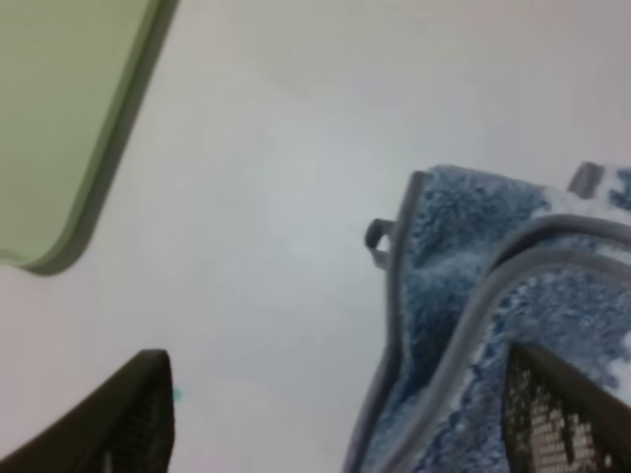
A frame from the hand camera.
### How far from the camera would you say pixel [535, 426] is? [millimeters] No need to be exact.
about 104 mm

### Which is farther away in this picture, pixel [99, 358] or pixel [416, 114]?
pixel [99, 358]

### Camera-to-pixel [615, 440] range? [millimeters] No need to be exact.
about 82 mm

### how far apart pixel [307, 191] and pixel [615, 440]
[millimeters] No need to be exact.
about 207 mm

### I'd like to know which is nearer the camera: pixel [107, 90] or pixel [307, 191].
pixel [307, 191]

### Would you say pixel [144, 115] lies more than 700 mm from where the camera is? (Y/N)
N

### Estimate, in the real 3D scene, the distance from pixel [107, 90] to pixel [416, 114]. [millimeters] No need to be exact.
about 178 mm

